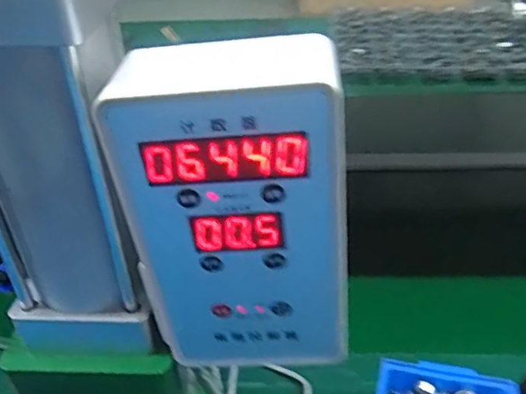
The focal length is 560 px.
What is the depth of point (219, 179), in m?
0.231
